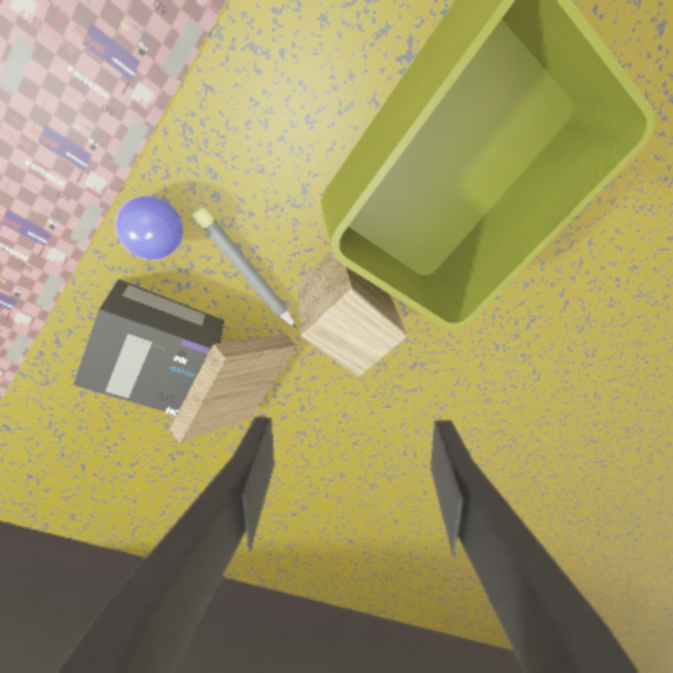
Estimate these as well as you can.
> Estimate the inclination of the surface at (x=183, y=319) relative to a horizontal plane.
90 degrees.
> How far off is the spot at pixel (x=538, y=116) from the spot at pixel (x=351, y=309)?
18.0 centimeters.
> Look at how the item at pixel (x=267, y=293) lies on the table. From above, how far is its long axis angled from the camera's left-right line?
59 degrees.
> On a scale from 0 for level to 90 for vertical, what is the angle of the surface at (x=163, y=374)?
0 degrees.
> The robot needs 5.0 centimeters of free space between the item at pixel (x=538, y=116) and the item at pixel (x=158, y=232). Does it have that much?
Yes.
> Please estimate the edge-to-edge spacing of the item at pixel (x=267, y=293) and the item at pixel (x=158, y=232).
0.8 centimeters.
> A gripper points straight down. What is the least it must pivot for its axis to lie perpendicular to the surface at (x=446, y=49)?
90 degrees.
